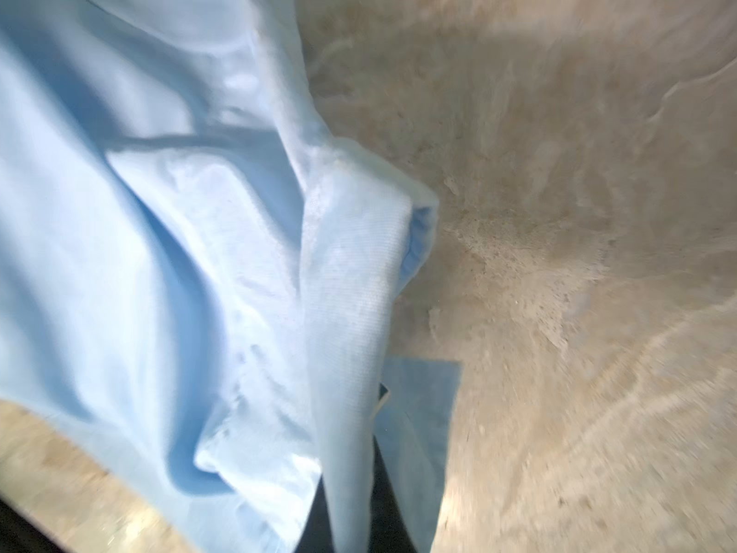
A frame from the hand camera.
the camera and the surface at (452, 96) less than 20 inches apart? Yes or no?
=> yes
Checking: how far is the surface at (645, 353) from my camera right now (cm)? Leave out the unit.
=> 19.9
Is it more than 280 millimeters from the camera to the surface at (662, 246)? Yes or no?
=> no
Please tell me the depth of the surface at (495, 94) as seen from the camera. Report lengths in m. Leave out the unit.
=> 0.221
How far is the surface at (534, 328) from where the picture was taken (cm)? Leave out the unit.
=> 21.2
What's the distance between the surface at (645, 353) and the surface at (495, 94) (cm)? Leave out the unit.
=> 18.2
